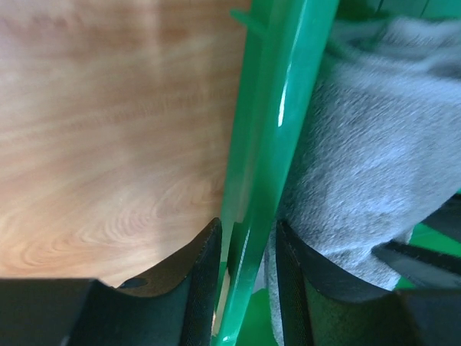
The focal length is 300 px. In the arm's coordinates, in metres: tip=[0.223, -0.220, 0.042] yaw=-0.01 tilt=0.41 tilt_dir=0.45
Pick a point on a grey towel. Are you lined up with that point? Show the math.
Grey towel: pixel (383, 154)
Spot straight below the gripper: (232, 196)
Gap right in the picture ~ 0.037 m
Gap up in the picture ~ 0.054 m
Picture right, in the arm's axes = (cos(yaw), sin(yaw)) = (cos(-0.01), sin(-0.01)) = (1.000, -0.010)
Picture up, in the arm's axes = (-sin(yaw), cos(yaw)) = (0.010, 1.000)
Move = gap right * picture right + gap up * picture up = 0.037 * (1.000, -0.010) + 0.054 * (0.010, 1.000) = (0.038, 0.054) m
New position = tip + move = (0.223, -0.220) + (0.038, 0.054) = (0.261, -0.166) m
Distance to move = sqrt(0.038**2 + 0.054**2) = 0.066 m
Lined up (within 0.02 m)? 0.066 >= 0.02, so no
